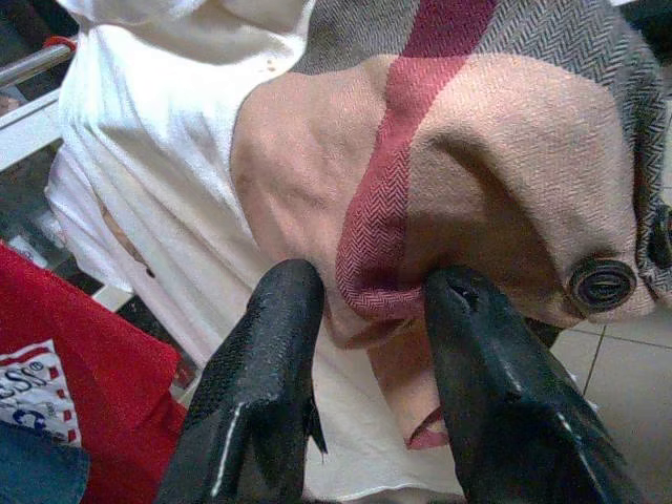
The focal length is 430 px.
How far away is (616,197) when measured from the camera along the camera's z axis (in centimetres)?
7.6

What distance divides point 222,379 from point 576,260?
6.9cm

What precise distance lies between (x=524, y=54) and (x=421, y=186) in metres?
0.029

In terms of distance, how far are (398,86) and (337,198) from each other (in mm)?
29

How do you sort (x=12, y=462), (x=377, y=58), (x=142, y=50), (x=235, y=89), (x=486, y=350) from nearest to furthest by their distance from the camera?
1. (x=486, y=350)
2. (x=377, y=58)
3. (x=235, y=89)
4. (x=142, y=50)
5. (x=12, y=462)

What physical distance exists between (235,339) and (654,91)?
0.272ft

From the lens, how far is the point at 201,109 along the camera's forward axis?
14.6 centimetres

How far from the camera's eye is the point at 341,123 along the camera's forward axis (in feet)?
0.324

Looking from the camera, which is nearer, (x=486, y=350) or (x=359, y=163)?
(x=486, y=350)

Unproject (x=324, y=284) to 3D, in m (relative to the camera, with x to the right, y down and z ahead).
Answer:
(-0.003, 0.007, 0.099)

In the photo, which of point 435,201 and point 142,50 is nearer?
point 435,201

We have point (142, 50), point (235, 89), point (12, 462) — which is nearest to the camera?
point (235, 89)

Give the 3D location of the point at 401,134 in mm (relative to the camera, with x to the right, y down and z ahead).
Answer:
(12, -22, 80)

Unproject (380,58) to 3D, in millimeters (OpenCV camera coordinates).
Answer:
(9, -42, 91)

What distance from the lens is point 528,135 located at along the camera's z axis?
0.070 m

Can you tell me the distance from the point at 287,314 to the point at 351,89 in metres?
0.054

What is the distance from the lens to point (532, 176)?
7.3 cm

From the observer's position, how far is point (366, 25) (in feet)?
0.321

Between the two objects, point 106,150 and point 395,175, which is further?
point 106,150

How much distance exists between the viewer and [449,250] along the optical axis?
8.9 centimetres

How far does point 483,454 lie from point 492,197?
44 mm

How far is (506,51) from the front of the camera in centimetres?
7.5

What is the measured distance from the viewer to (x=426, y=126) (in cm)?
7.6
